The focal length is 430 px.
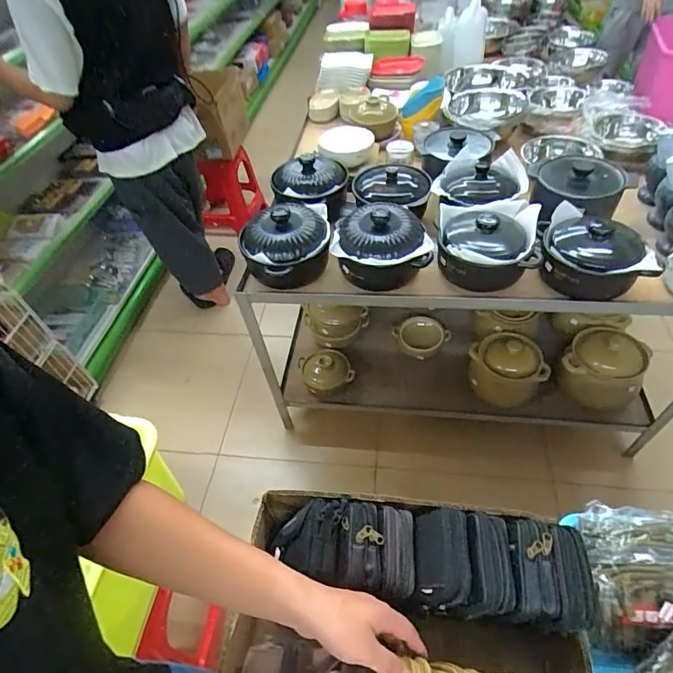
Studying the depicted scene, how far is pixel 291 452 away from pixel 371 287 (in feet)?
2.94

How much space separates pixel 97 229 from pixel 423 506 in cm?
247.5

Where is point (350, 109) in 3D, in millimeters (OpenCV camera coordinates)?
(53, -834, 1588)

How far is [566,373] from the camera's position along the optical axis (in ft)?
4.64

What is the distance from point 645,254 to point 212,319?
183.5cm

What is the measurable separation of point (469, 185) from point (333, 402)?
0.84m

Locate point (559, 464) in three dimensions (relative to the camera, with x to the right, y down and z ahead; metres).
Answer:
(0.806, 0.461, 1.561)

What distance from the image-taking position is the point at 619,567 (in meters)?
0.58

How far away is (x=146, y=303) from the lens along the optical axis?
2168 millimetres

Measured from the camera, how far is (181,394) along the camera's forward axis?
79.82 inches

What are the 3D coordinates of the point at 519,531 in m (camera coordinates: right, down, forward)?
(0.225, 0.240, 0.531)

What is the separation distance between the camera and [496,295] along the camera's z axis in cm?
110.6

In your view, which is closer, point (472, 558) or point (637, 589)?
point (472, 558)

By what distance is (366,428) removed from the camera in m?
1.64

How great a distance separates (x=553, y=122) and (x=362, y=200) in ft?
2.81

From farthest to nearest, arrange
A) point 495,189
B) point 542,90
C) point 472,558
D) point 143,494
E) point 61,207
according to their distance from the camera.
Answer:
point 61,207
point 542,90
point 495,189
point 472,558
point 143,494

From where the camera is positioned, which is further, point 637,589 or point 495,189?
point 495,189

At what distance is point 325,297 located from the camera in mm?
1125

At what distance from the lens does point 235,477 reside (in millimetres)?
1707

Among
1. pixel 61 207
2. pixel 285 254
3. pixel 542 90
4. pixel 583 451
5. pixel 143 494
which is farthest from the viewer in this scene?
pixel 61 207

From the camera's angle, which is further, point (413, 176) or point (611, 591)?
point (413, 176)

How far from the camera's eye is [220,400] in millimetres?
1988

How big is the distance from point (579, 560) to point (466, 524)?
0.431ft
